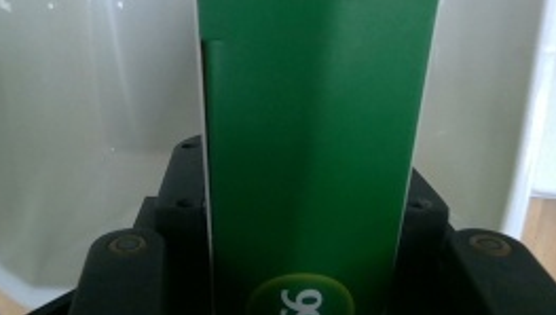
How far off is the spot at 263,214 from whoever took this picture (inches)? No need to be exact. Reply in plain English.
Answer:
Looking through the camera, the spot at 263,214 is about 3 inches away.
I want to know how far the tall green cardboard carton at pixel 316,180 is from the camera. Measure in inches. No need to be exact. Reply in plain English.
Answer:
Along the camera's viewing axis, the tall green cardboard carton at pixel 316,180 is 3 inches out.
